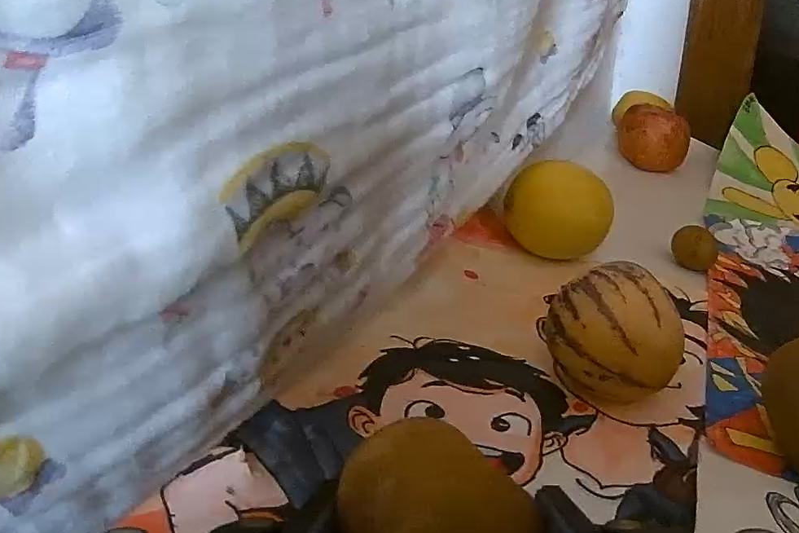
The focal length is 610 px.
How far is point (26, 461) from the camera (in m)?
0.086
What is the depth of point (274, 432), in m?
0.183
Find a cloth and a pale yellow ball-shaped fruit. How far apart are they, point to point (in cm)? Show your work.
Cloth: pixel (130, 100), depth: about 8.4 cm
Pale yellow ball-shaped fruit: pixel (555, 204), depth: about 29.6 cm
Difference in the image plane: about 11.4 cm
Depth difference = 29.6 - 8.4 = 21.2 cm
Total distance = sqrt(difference in the image plane^2 + depth difference^2) = sqrt(11.4^2 + 21.2^2) = 24.1 cm
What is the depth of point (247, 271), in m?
0.123
